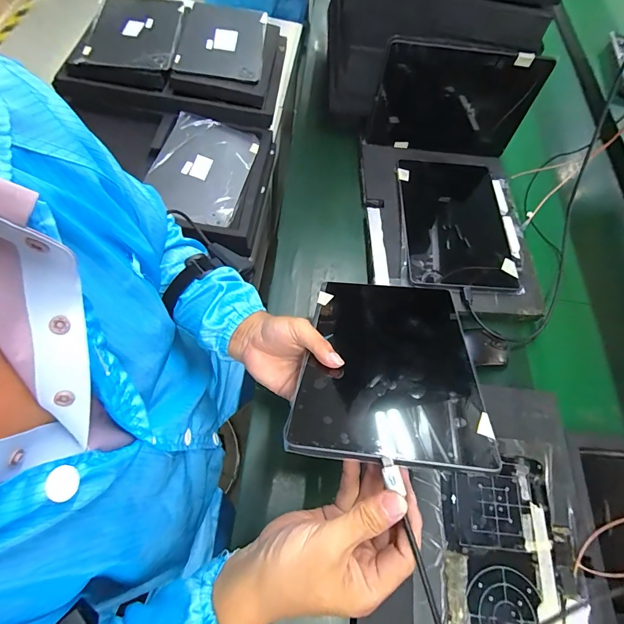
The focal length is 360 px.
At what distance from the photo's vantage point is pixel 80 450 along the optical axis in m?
0.243

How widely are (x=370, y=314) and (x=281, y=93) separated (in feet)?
2.499

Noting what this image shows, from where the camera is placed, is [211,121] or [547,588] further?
[211,121]

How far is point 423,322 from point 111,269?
31.6 cm

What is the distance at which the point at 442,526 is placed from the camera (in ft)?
1.330

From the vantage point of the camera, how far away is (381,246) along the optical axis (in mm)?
575

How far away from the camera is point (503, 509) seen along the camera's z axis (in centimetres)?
41.8

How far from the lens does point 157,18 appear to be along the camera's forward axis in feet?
2.484

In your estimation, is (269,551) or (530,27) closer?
(269,551)

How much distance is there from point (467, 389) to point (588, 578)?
27.5cm

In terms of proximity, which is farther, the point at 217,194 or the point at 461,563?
the point at 217,194

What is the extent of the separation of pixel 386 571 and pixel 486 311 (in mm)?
392

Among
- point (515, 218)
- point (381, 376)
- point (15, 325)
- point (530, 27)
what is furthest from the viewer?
point (515, 218)

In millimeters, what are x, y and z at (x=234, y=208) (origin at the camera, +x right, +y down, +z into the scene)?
(-148, -196, 689)

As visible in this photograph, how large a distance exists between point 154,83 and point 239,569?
82.2 cm

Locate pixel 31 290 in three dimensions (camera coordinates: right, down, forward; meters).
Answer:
(-0.157, -0.012, 0.203)

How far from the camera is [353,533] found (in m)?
0.251

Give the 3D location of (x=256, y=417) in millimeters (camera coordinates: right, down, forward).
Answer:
(-72, 137, 470)

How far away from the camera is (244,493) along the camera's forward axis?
42.4cm

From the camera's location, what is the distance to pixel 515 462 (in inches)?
17.42

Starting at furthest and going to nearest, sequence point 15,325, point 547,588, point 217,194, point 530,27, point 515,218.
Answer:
point 217,194 > point 515,218 > point 530,27 > point 547,588 > point 15,325

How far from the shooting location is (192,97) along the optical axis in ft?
2.363

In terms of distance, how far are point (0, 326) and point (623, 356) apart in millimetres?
899
